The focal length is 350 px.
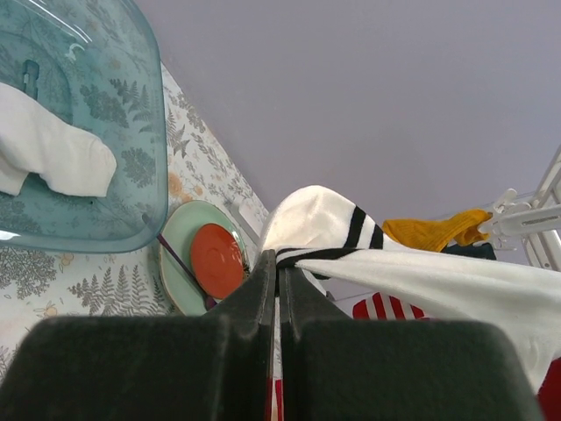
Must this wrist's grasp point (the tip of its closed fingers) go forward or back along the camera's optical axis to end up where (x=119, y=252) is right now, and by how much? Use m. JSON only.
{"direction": "forward", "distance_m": 0.185}

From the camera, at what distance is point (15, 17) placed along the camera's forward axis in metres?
0.393

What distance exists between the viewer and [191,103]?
66.6cm

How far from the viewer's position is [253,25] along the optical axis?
56.8 centimetres

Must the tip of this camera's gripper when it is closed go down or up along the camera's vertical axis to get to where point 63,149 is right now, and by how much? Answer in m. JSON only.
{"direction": "up", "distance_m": 0.089}

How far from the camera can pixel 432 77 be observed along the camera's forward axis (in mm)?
571

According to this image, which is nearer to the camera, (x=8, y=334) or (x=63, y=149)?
(x=8, y=334)

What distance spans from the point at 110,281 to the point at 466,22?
0.618 meters

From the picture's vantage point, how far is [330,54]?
57.5 cm

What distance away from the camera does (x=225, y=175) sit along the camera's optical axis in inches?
26.25

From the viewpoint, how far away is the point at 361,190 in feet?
2.367

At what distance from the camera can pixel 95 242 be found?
1.045ft

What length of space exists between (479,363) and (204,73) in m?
0.676

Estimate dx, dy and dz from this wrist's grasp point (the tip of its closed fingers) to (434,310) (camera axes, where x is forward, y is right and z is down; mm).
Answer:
(8, 72, 25)

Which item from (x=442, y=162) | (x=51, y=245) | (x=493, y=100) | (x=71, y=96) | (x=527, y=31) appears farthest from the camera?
(x=442, y=162)

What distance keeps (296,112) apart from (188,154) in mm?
215

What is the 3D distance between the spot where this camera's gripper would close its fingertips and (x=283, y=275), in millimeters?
39

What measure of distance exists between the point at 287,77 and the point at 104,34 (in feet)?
0.964

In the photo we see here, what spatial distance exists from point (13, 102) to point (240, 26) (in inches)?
14.63

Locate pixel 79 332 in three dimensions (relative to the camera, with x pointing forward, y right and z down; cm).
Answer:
(3.3, -2.0, 1.1)

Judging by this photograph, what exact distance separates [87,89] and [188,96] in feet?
0.767

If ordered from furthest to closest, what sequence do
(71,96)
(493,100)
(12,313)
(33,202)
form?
(493,100)
(71,96)
(33,202)
(12,313)

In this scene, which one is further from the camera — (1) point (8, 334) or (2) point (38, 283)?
(2) point (38, 283)

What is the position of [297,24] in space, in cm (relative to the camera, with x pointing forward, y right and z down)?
(55.6, 2.7, -30.9)

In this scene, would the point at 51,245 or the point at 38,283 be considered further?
the point at 38,283

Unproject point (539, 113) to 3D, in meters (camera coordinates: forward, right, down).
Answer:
(0.575, 0.437, -0.170)

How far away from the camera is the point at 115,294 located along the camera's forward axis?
39.9 centimetres
